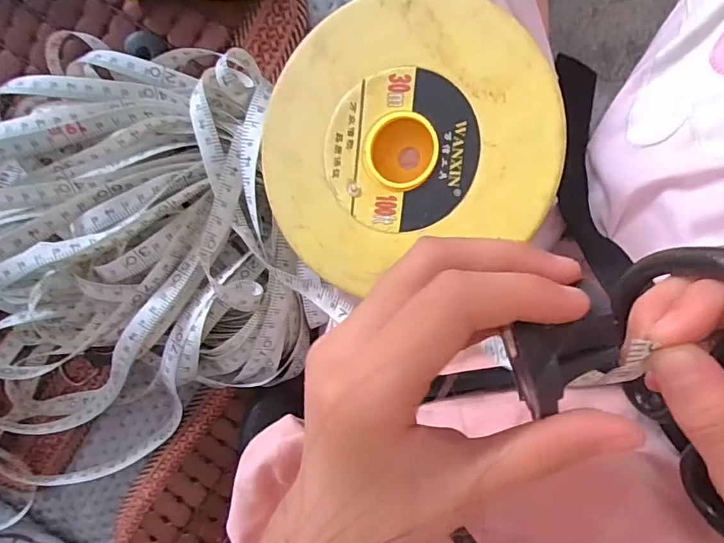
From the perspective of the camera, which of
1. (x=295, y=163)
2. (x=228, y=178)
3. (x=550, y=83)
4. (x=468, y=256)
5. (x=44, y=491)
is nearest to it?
(x=468, y=256)

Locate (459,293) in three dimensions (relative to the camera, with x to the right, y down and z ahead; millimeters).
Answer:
(22, 6, 112)

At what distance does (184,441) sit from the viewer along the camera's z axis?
15.09 inches

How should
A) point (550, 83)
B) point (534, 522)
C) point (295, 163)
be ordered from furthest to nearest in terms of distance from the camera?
point (295, 163)
point (550, 83)
point (534, 522)

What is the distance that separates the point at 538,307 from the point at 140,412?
35.9 cm

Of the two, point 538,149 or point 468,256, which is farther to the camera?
point 538,149

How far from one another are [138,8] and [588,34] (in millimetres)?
633

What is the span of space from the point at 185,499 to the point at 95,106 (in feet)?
0.94

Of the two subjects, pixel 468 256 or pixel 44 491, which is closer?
pixel 468 256

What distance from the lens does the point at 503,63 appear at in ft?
0.79

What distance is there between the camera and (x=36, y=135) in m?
0.32

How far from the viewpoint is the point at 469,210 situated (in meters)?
0.24

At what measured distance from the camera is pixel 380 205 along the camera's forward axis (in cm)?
25.9

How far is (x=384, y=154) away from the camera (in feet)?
0.91

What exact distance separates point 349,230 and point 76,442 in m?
0.30

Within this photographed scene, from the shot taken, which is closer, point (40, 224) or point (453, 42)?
point (453, 42)

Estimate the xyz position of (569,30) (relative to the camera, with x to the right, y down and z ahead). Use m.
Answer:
(0.299, -0.338, 0.744)

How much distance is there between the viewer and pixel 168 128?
0.32 meters

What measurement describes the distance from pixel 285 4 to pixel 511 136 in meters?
0.19

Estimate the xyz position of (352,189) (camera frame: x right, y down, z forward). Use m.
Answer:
(-0.004, -0.040, 0.264)

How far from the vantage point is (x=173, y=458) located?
384mm

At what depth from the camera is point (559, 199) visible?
0.29 meters

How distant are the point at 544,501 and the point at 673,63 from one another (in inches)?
10.11
